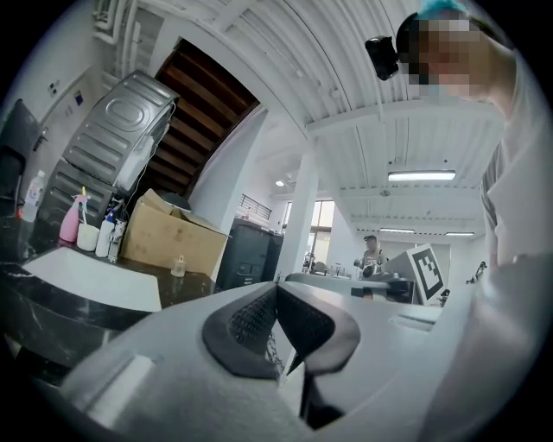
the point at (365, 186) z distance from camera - 106.1 inches.
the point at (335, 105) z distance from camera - 50.6 inches.
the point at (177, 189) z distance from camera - 86.5 inches.
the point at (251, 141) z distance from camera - 51.6 inches.
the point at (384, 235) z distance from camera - 179.1 inches.
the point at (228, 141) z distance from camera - 80.0 inches.
